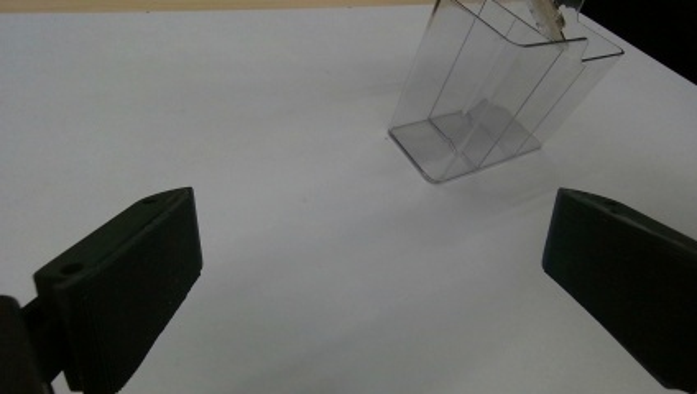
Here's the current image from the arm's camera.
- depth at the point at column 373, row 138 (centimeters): 26.3
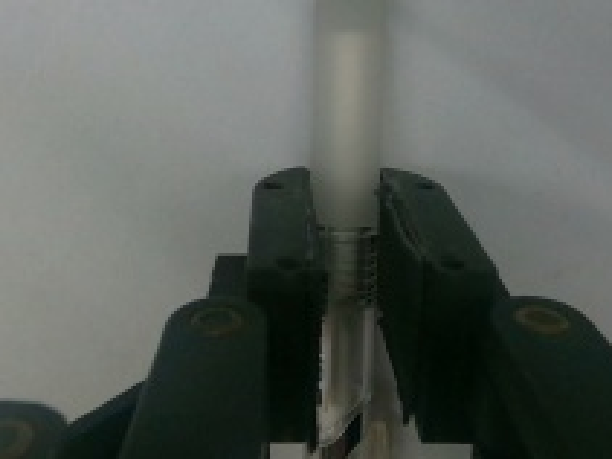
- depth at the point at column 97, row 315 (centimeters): 12.4
